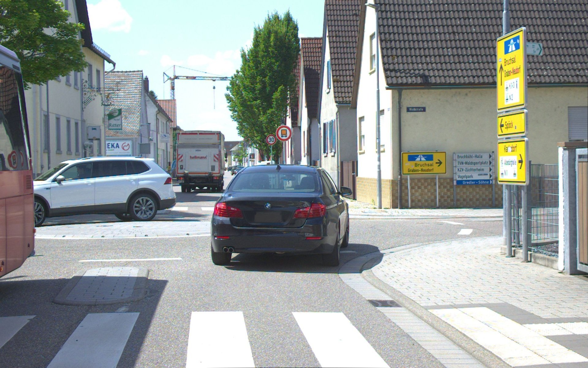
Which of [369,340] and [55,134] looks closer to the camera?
[369,340]

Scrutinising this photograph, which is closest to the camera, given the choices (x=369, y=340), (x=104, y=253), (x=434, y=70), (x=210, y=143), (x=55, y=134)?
(x=369, y=340)

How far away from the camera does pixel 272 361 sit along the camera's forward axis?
26.5 feet

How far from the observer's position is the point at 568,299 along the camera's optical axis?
37.5ft

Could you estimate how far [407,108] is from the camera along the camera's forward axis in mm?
32524

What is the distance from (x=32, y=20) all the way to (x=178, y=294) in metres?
18.9

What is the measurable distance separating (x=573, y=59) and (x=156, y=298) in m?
24.5

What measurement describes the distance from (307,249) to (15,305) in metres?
4.29

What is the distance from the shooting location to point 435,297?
38.8 ft

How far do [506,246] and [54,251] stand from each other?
7722 millimetres

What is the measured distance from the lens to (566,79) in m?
32.7

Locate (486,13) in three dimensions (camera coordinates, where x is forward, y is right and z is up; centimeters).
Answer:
(3454, 641, 546)

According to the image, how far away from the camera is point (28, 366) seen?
7865mm

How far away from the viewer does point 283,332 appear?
9.45 meters

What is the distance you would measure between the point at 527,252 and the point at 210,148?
4514 centimetres

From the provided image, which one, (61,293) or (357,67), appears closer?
(61,293)

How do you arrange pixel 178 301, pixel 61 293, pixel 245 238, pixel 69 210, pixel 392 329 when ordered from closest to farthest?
pixel 392 329
pixel 178 301
pixel 61 293
pixel 245 238
pixel 69 210

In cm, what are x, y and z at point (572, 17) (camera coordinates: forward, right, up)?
(3450, 924, 532)

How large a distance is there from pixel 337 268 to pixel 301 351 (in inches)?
253

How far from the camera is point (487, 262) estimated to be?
15208 millimetres

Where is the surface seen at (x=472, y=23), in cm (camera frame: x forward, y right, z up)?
(3426, 589, 508)

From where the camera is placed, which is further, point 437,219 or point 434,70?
point 434,70

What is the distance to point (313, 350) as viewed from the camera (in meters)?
8.54
